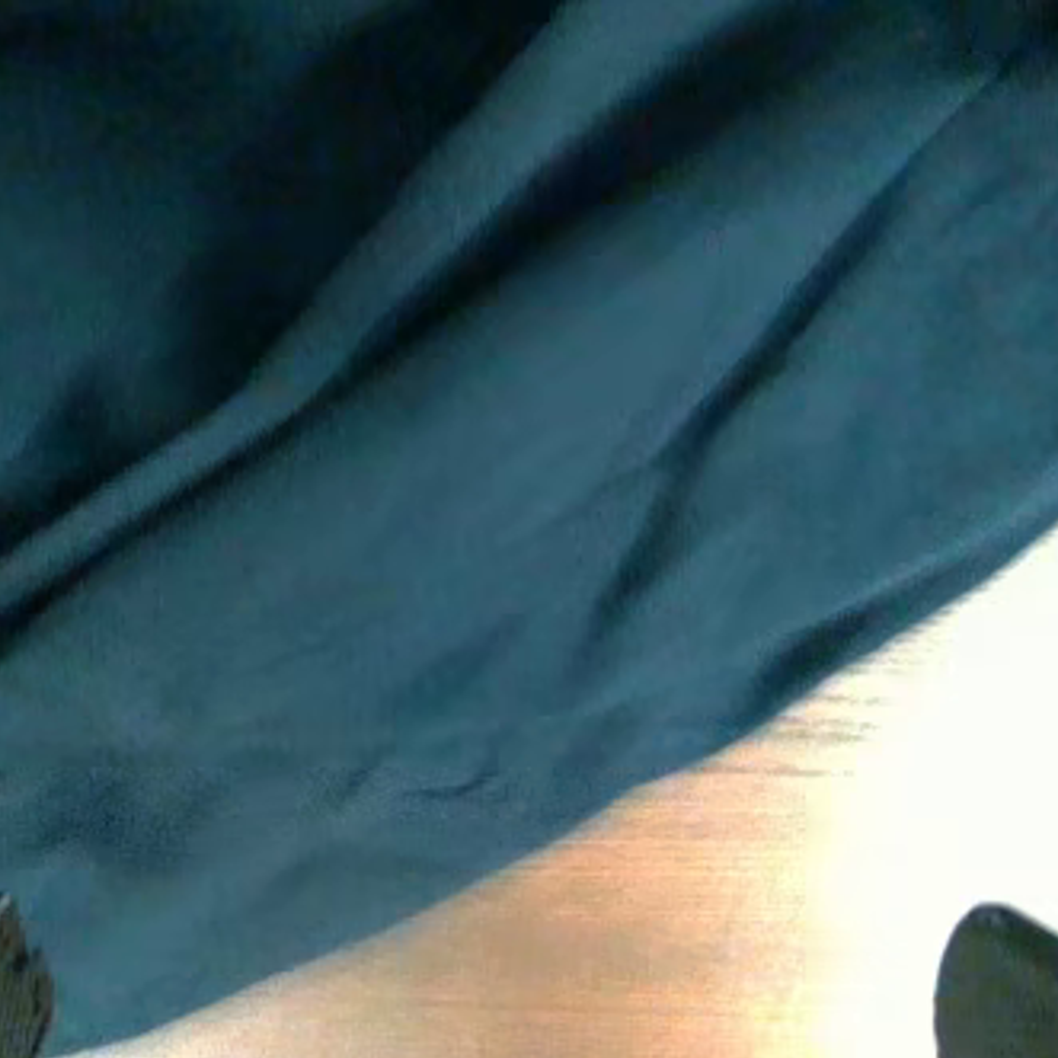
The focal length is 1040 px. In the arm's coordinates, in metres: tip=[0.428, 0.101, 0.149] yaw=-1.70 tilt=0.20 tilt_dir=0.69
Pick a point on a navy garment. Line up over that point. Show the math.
Navy garment: at (231, 426)
Spot straight below the gripper: (592, 533)
Gap right in the picture ≈ -0.084 m
Gap up in the picture ≈ 0.023 m
Picture right, in the arm's axes = (cos(yaw), sin(yaw)) = (cos(-1.70), sin(-1.70)) = (-0.129, -0.992)
Picture up, in the arm's axes = (-sin(yaw), cos(yaw)) = (0.992, -0.129)
Move = gap right * picture right + gap up * picture up = -0.084 * (-0.129, -0.992) + 0.023 * (0.992, -0.129) = (0.034, 0.080) m
Target = tip + move = (0.428, 0.101) + (0.034, 0.080) = (0.462, 0.181) m
Length of the move = sqrt(0.034^2 + 0.080^2) = 0.087 m
Lined up before moving (within 0.02 m)? 0.087 >= 0.02, so no
